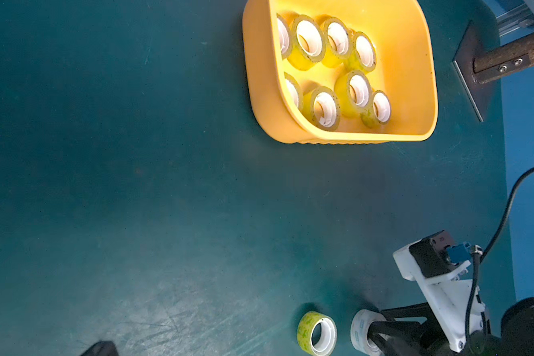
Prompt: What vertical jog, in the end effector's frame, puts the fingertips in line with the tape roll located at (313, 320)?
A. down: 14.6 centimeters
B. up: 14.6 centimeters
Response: A

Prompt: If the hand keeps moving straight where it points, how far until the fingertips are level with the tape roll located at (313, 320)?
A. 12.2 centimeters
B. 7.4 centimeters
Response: A

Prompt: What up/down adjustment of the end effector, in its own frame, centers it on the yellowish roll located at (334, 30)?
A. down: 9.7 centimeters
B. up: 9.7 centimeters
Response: B

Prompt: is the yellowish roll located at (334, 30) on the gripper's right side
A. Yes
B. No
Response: A

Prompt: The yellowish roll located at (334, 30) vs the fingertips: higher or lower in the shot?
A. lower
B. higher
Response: B

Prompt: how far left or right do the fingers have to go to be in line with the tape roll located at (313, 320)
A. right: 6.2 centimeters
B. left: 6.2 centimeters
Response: A

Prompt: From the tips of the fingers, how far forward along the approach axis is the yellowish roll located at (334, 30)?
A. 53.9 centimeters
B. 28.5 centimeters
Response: B

